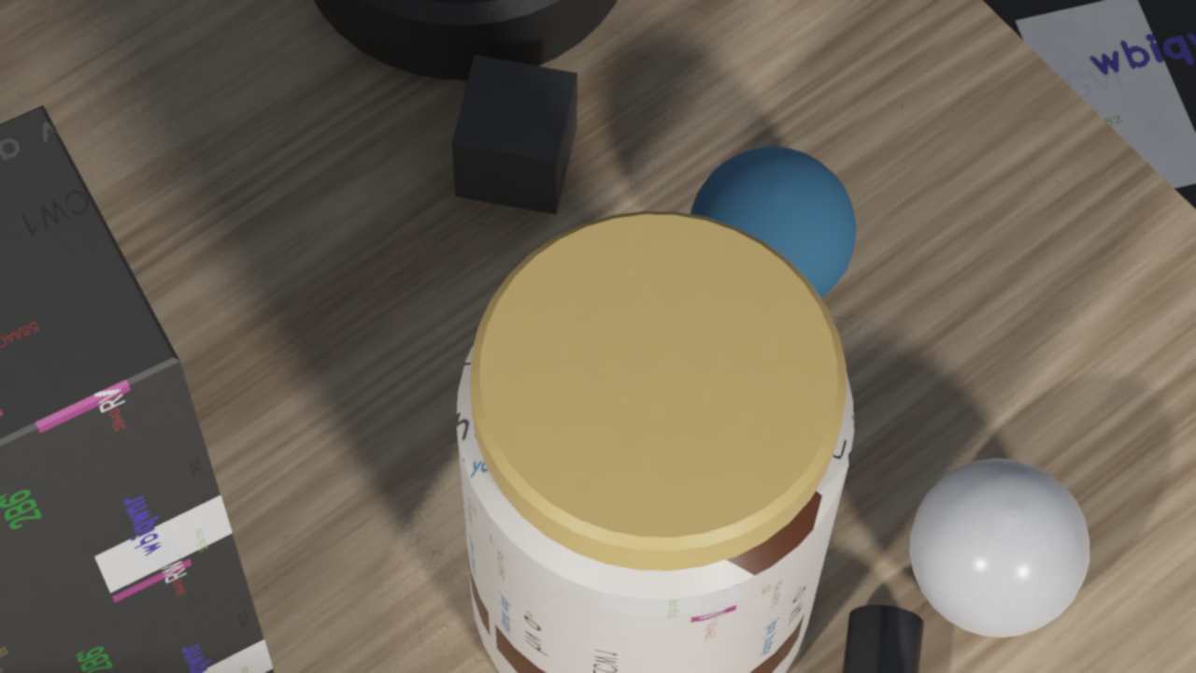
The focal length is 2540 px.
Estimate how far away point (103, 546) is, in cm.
48.4
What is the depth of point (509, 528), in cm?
52.2
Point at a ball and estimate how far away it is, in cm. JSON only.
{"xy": [1000, 547], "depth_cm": 59.1}
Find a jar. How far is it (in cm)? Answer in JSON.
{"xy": [651, 451], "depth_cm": 51.0}
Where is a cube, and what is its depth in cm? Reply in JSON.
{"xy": [515, 135], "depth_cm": 65.5}
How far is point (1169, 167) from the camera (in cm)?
156.8
